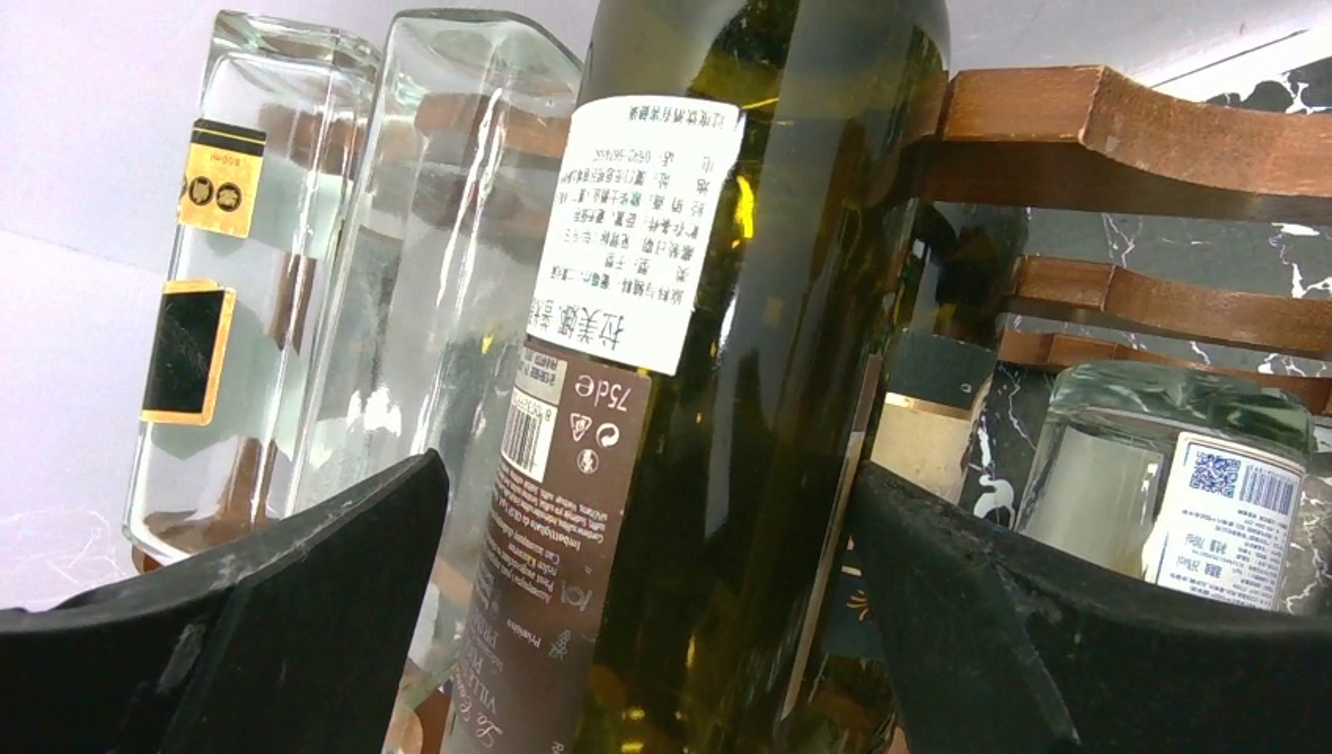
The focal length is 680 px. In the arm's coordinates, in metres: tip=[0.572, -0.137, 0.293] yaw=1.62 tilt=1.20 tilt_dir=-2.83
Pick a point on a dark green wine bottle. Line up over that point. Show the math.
Dark green wine bottle: pixel (770, 362)
Spot straight below the gripper: (642, 464)
Offset right in the image ≈ 0.040 m
Offset up in the image ≈ 0.013 m
Image right, in the arm's axes = (cos(yaw), sin(yaw)) = (cos(1.62), sin(1.62)) = (-0.049, 0.999)
Image up, in the arm's axes = (-sin(yaw), cos(yaw)) = (-0.999, -0.049)
Move = offset right × image right + offset up × image up = 0.040 × (-0.049, 0.999) + 0.013 × (-0.999, -0.049) = (-0.015, 0.039) m
Goal = tip + move = (0.572, -0.137) + (-0.015, 0.039) = (0.557, -0.098) m
Length of the move = √((-0.015)² + 0.039²) = 0.042 m
Lined up before moving (within 0.02 m)? 0.042 ≥ 0.02, so no
